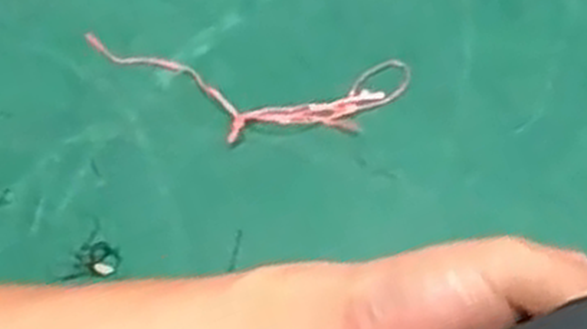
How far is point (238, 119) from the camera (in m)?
1.19
